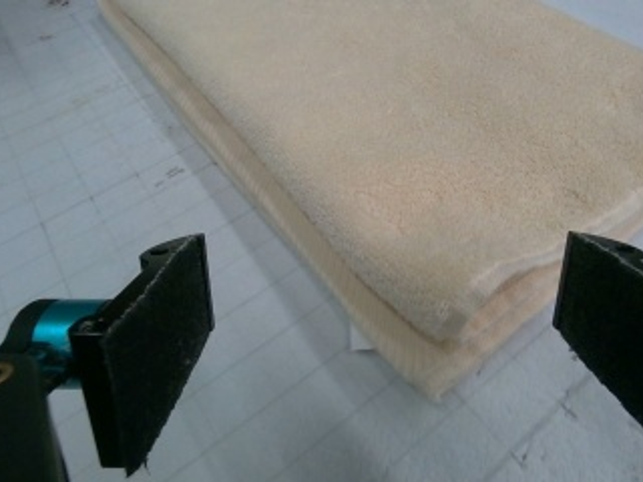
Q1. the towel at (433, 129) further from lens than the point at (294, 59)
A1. Nope

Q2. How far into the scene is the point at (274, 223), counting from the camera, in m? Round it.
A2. The point at (274, 223) sits about 0.19 m away.

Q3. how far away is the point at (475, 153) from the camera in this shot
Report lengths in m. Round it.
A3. The point at (475, 153) sits about 0.17 m away.

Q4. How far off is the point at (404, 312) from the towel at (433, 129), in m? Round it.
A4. My estimate is 0.08 m.

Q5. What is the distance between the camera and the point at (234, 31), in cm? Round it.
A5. 23 cm or so.

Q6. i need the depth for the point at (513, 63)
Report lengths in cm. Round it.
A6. Somewhere near 20 cm.

